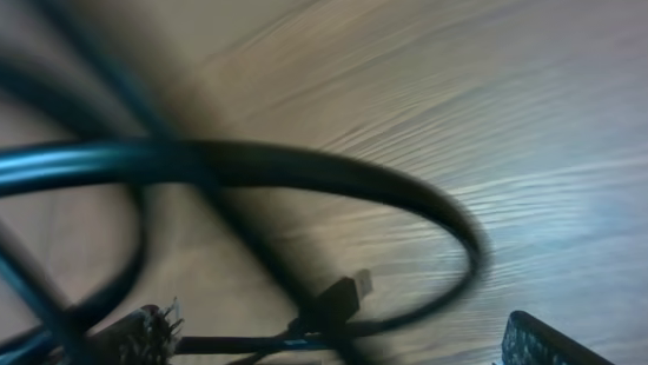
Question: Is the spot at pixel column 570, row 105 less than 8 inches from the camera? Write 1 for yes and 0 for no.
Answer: 0

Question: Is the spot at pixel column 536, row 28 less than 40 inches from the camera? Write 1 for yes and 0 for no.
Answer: 1

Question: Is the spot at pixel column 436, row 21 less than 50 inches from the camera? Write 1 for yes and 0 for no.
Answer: 1

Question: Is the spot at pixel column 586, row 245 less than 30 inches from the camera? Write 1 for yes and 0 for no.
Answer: 1

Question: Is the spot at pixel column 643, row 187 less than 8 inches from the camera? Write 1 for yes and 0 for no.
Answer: 0

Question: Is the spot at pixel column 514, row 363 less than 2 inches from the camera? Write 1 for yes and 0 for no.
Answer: 0

